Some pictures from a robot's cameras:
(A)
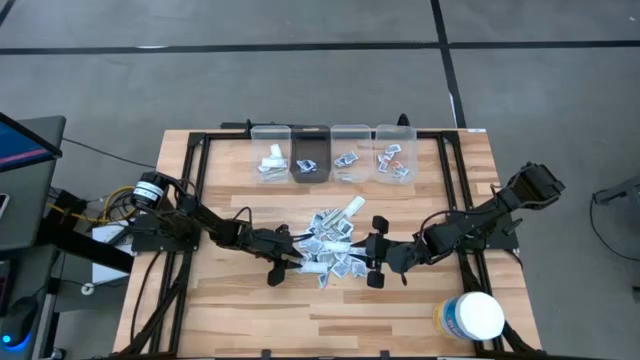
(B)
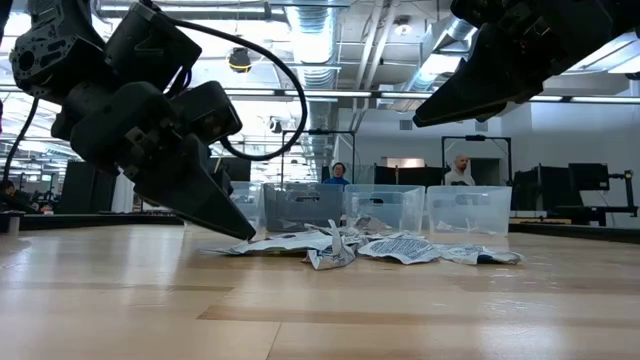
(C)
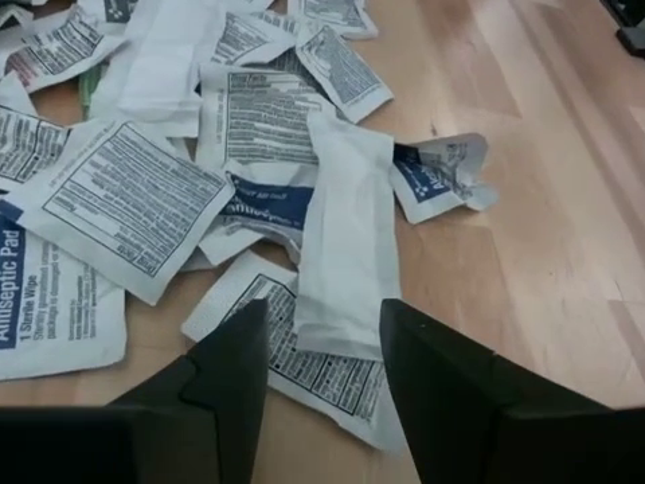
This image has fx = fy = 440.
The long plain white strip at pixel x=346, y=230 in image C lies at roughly 13.6 cm from the camera.
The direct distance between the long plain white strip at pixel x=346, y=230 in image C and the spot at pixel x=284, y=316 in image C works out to 3.5 cm.
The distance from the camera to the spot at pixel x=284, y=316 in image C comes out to 11.7 cm.
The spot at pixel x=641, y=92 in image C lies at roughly 29.1 cm from the camera.
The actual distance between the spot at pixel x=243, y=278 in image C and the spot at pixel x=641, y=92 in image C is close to 30.2 cm.
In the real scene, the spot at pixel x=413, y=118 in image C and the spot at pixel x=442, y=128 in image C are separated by 1.4 cm, point to point.
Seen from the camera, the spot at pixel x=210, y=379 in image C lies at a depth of 6.4 cm.
